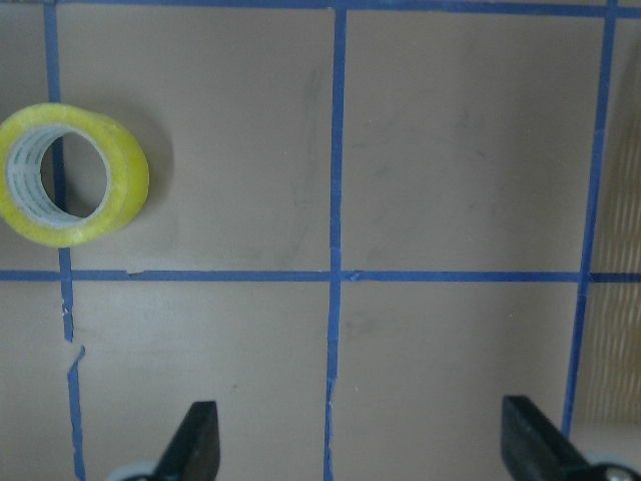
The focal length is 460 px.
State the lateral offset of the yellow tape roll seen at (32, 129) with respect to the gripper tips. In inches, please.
Left: 9.4 in

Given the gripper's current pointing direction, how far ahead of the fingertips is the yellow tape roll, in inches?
Roughly 8.3 in

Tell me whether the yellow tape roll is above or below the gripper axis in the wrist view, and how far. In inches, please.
Up: 4.9 in

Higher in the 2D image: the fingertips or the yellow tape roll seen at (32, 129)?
The yellow tape roll seen at (32, 129)

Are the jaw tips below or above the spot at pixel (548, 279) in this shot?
Below

